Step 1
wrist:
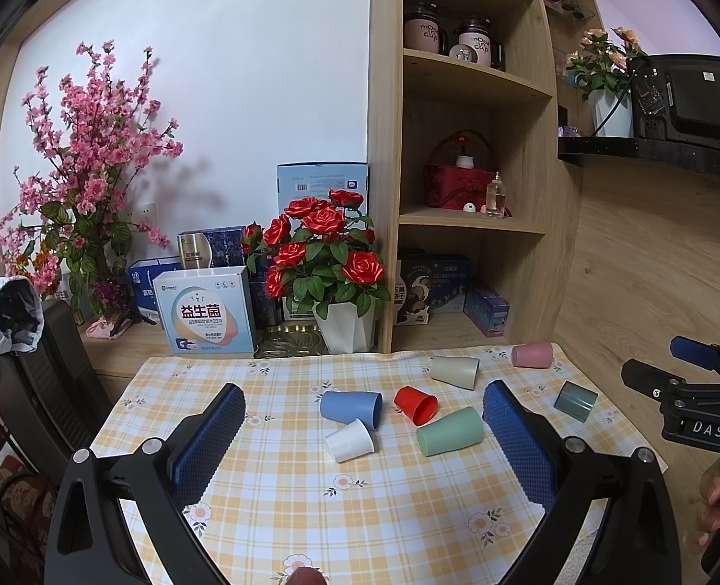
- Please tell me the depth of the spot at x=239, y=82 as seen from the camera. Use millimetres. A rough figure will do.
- 723 mm
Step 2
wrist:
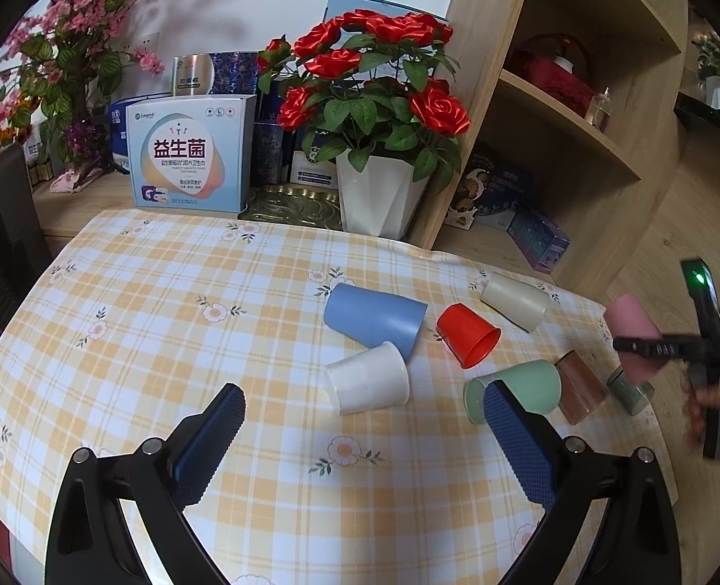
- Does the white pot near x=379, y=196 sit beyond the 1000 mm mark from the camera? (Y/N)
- N
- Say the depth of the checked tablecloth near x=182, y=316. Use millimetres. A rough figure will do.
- 305 mm
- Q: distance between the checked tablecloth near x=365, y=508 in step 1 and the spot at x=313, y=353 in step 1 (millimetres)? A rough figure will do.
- 478 mm
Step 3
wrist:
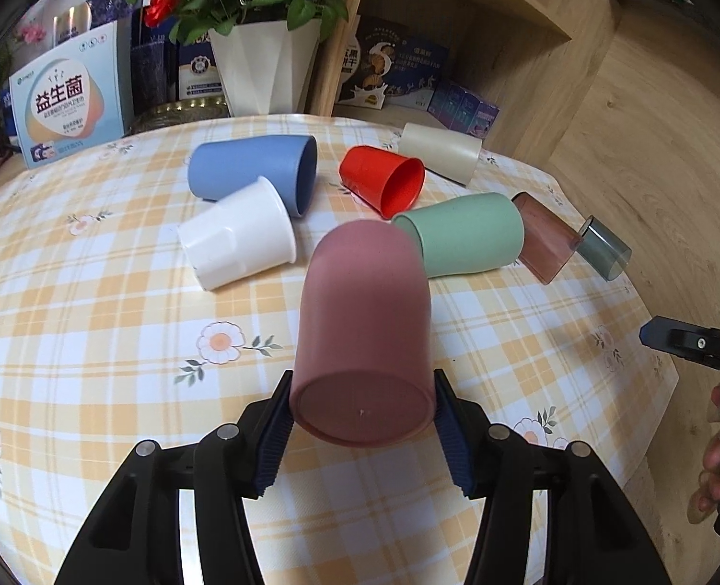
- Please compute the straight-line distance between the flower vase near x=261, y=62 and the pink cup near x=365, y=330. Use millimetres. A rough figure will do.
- 393 mm
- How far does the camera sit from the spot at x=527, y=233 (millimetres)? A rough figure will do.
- 272 mm
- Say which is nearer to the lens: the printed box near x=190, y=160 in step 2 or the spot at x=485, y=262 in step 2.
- The printed box near x=190, y=160 in step 2
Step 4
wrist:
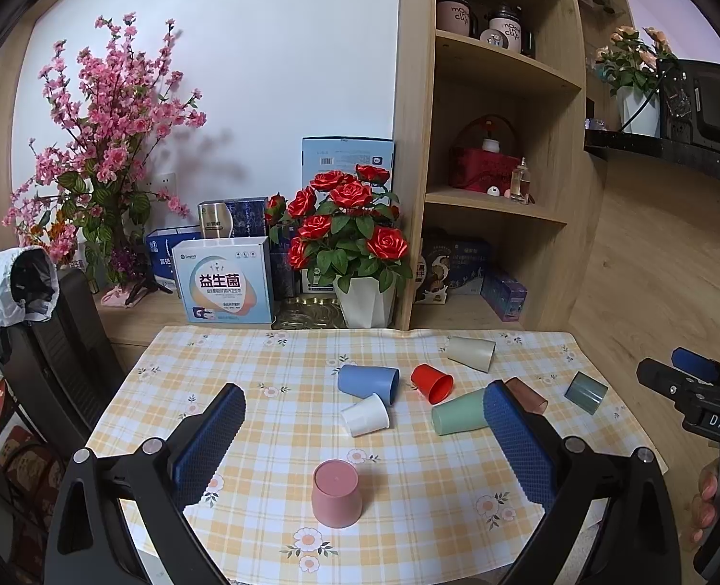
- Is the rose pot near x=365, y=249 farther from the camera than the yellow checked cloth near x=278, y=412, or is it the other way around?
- The rose pot
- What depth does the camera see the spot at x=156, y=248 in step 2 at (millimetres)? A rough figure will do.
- 378 mm
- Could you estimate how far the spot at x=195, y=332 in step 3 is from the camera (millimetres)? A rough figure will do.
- 166 mm
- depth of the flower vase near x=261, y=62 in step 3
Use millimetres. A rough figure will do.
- 287 mm
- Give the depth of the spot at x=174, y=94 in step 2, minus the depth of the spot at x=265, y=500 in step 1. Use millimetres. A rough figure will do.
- 86 mm
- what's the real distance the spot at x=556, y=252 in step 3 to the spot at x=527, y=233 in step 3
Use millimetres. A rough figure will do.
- 38 mm
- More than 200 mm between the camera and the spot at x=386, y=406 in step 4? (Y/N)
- Y
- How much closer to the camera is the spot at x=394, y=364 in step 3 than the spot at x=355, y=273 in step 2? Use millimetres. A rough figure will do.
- 348 mm
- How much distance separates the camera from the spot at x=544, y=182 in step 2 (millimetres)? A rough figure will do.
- 698 mm
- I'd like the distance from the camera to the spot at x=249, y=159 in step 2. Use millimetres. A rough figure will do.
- 519 mm
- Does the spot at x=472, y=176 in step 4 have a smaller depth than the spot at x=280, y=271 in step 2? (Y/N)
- N
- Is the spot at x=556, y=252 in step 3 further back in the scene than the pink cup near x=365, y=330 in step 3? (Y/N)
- Y
